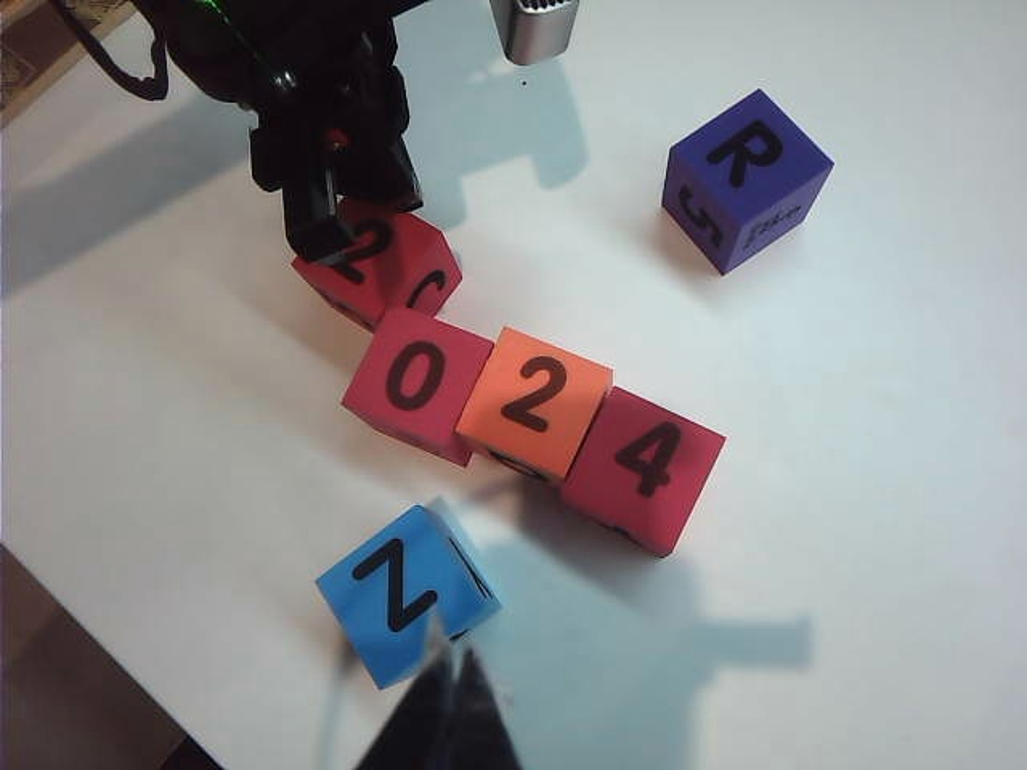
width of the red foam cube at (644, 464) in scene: 1.9 in.
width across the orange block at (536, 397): 2.0 in.
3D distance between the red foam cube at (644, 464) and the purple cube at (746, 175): 5.4 in.
